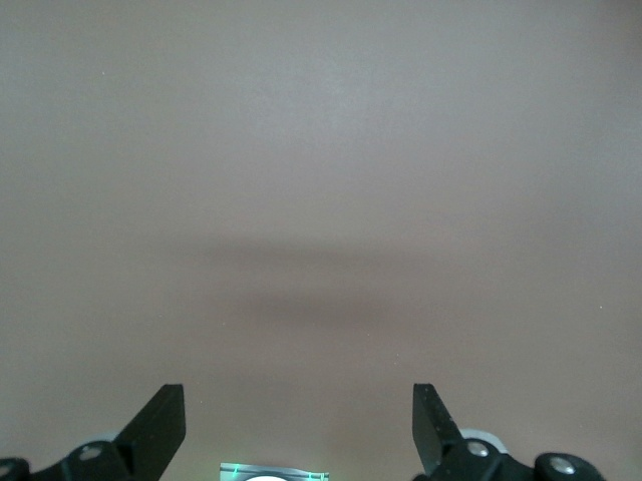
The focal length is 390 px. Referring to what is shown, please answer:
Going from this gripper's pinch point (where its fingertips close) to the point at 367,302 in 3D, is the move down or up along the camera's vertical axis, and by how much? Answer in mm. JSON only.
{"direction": "down", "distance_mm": 30}

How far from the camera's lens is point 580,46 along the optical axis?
0.545m

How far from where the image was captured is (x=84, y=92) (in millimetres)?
555

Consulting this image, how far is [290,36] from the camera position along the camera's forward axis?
1.774 ft

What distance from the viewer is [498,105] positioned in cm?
56.2

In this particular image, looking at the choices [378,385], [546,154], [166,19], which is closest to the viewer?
[166,19]

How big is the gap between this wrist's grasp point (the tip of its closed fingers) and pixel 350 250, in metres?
0.449

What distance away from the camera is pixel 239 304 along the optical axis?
2.050ft

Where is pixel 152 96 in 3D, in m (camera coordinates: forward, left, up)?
(0.557, 0.247, 0.214)

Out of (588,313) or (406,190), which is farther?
(588,313)

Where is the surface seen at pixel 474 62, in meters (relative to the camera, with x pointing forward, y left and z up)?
(0.549, -0.215, 0.260)

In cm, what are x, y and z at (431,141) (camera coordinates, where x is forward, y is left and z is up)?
(57.3, -15.9, 15.2)

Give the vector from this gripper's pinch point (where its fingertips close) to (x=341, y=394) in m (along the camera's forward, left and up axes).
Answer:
(0.496, -0.040, -0.193)

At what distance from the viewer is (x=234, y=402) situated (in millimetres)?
663

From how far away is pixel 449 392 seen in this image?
66.1 cm

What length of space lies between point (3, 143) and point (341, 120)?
500mm

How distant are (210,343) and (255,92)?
40.0cm

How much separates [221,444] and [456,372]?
1.408 ft

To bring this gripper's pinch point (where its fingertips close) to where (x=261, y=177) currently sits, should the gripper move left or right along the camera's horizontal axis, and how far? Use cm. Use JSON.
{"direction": "left", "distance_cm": 8.4}

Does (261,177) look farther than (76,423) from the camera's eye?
No

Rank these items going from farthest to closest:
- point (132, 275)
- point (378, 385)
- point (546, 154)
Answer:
1. point (378, 385)
2. point (132, 275)
3. point (546, 154)

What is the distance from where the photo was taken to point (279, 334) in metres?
0.636

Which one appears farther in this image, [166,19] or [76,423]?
[76,423]

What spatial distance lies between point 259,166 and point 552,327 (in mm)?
539

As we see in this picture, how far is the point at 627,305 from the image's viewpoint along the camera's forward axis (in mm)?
629

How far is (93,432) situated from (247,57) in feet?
2.218

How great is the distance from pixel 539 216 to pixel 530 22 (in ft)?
0.911
